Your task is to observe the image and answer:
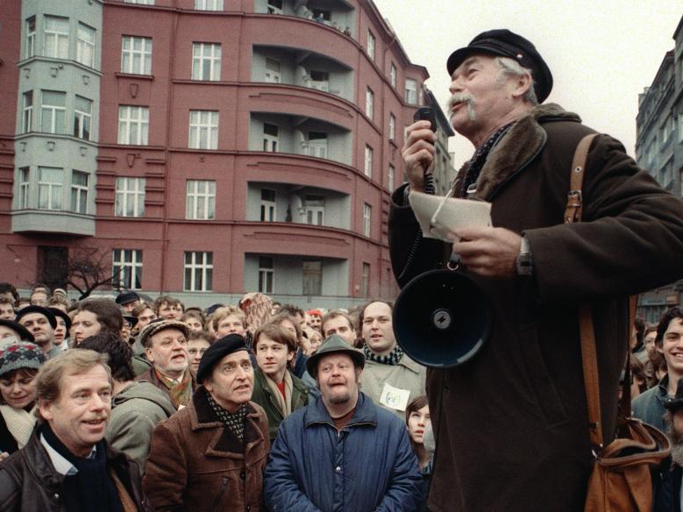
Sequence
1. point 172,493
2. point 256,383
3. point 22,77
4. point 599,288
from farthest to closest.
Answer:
point 22,77, point 256,383, point 172,493, point 599,288

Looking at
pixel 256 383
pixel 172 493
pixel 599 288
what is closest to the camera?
pixel 599 288

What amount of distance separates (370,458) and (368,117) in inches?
1202

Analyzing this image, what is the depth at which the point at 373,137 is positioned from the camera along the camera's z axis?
33.7 meters

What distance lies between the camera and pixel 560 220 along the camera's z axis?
1.61m

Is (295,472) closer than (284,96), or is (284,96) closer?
(295,472)

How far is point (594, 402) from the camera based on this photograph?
4.87 ft

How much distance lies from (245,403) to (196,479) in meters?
0.64

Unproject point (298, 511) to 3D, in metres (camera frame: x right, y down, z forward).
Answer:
(-0.28, 1.65, 3.79)

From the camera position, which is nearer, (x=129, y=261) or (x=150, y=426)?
(x=150, y=426)

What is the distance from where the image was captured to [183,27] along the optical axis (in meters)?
26.5

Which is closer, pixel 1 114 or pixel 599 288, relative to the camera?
pixel 599 288

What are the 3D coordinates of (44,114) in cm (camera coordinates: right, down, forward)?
(-1239, -591, 2463)

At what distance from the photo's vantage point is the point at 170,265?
85.6 feet

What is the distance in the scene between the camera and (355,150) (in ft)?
101

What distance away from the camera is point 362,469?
4.00 m

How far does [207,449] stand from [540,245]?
10.3 ft

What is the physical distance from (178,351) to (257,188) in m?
22.6

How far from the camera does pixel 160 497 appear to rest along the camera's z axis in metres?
3.73

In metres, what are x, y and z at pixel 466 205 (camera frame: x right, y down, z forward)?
(0.31, -0.12, 1.44)

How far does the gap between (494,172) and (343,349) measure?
3039mm

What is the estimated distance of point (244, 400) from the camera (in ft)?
13.8

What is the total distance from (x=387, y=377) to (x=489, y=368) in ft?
13.8
